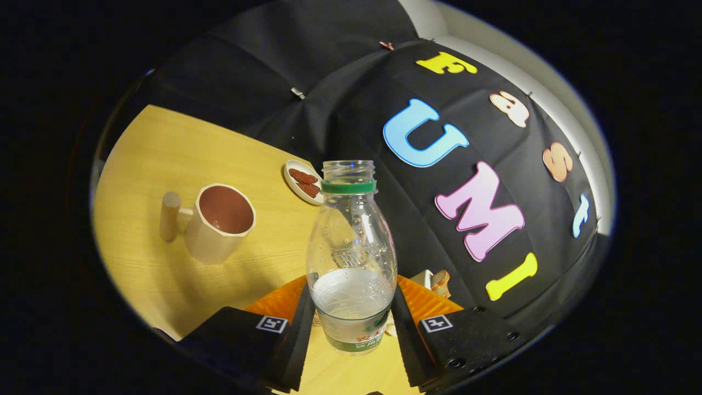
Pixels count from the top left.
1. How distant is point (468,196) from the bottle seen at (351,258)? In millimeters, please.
664 mm
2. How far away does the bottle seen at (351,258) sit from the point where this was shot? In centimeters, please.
9.5 cm
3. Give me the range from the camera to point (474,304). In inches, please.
21.2 in
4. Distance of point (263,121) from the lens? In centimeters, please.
92.4 cm
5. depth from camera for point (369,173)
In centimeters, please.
9.9 cm
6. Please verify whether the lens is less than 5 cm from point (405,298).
no
